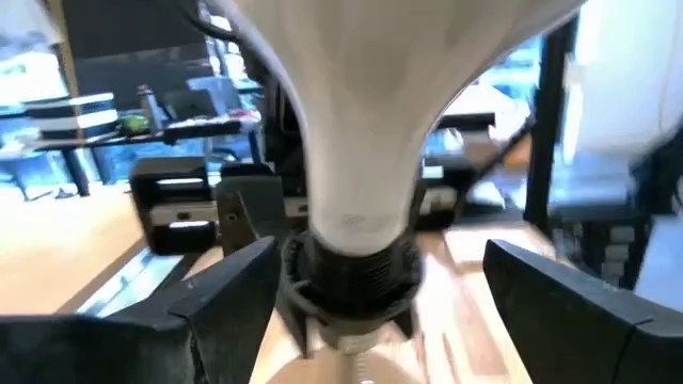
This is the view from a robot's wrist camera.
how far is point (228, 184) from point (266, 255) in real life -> About 10.7 cm.
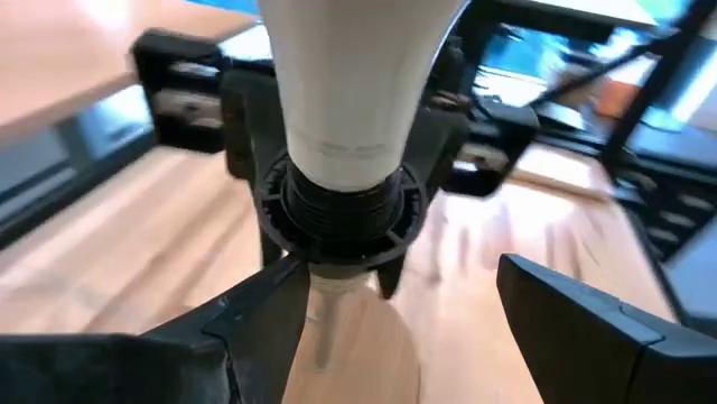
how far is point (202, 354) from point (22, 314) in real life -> About 37.6 cm.
